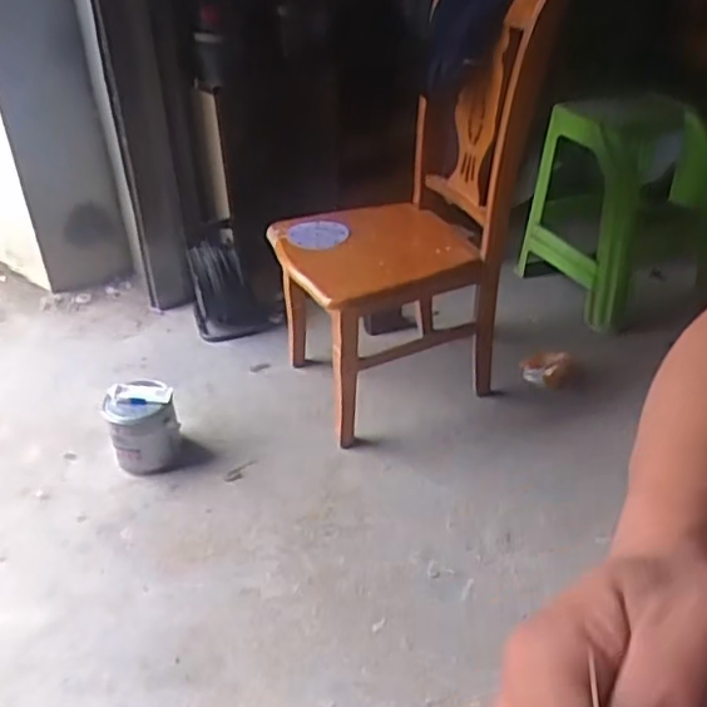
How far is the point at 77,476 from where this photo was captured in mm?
1751

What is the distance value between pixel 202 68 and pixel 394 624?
1.50 meters

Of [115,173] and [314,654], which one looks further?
[115,173]

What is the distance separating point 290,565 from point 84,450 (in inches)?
25.49

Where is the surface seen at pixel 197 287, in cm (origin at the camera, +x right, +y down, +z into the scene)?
(-44.6, -18.8, 221.6)

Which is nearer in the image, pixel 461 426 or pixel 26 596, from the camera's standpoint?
pixel 26 596

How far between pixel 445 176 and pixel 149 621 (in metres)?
1.23

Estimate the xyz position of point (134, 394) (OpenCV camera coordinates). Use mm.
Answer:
(-485, 90, 1721)

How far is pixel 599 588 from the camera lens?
208mm

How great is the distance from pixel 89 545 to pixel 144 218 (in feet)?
3.40

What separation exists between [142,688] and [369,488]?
1.871 feet

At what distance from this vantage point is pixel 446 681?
4.228 feet

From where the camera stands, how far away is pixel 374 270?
1.67 meters

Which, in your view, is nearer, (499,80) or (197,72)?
(499,80)

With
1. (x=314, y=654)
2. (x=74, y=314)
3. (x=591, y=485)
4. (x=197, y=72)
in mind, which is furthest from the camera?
(x=74, y=314)

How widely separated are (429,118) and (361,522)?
3.132 ft

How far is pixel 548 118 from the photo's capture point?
230.2 centimetres

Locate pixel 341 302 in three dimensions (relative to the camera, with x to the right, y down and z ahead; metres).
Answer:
(-0.024, -0.104, 1.571)

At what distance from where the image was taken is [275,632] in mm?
1384

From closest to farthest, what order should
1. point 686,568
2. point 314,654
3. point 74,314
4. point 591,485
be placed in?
point 686,568
point 314,654
point 591,485
point 74,314

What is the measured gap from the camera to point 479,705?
124.2 centimetres

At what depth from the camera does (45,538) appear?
1589 mm

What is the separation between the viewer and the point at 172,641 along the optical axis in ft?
4.48
